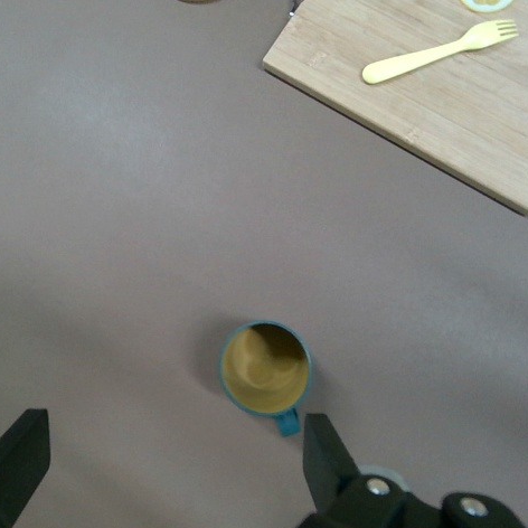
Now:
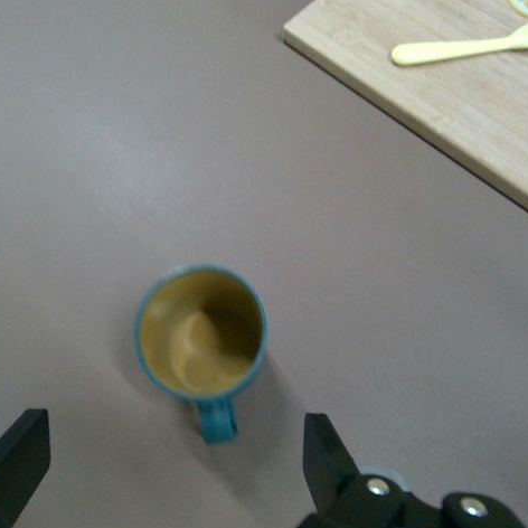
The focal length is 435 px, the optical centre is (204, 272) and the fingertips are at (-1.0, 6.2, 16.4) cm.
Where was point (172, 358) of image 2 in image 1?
[238, 368]
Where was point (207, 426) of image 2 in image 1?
[282, 427]
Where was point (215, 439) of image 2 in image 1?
[289, 433]
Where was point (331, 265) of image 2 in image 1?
[341, 272]
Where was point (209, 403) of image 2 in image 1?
[281, 415]
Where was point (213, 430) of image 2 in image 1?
[286, 429]
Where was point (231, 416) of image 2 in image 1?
[296, 418]
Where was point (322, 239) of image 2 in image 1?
[330, 251]
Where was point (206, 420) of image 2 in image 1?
[280, 424]
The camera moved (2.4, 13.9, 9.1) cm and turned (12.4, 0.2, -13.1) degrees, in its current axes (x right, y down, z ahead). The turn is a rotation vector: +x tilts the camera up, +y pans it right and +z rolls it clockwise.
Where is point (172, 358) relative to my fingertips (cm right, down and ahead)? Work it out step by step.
Same point in image 1: (238, 368)
Lens distortion: small
Without the rotation = (238, 368) rotated by (-12.4, -0.2, 13.1) degrees = (203, 478)
Parallax in y = 478 - 358 = 120 px
Pixels from centre = 478 - 272 = 206 px
Depth = (focal length × move down - pixels from centre × move ahead) / parallax = (435 × 13.9 - 206 × 9.1) / 120 = (6046.5 - 1874.6) / 120 = 4171.9 / 120 = 34.8 cm
Right of the camera = (x - centre x) × depth / focal length = (172 - 204) × 34.8 / 435 = -2.6 cm
Down from the camera = (y - centre y) × depth / focal length = (358 - 272) × 34.8 / 435 = 6.9 cm
Offset = (right, down, depth) - fingertips = (-2.6, 6.9, 34.8) - (-1.0, 6.2, 16.4) = (-1.6, 0.7, 18.4) cm
Would the fingertips close on that exact spot? no
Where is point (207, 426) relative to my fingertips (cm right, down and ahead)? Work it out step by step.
Same point in image 1: (282, 427)
Lens distortion: small
Without the rotation = (282, 427) rotated by (-12.4, -0.2, 13.1) degrees = (236, 559)
Parallax in y = 559 - 426 = 133 px
Pixels from centre = 559 - 272 = 287 px
Depth = (focal length × move down - pixels from centre × move ahead) / parallax = (435 × 13.9 - 287 × 9.1) / 133 = (6046.5 - 2611.7) / 133 = 3434.8 / 133 = 25.8 cm
Right of the camera = (x - centre x) × depth / focal length = (207 - 204) × 25.8 / 435 = 0.2 cm
Down from the camera = (y - centre y) × depth / focal length = (426 - 272) × 25.8 / 435 = 9.1 cm
Offset = (right, down, depth) - fingertips = (0.2, 9.1, 25.8) - (-1.0, 6.2, 16.4) = (1.2, 2.9, 9.4) cm
Would the fingertips close on that exact spot? no
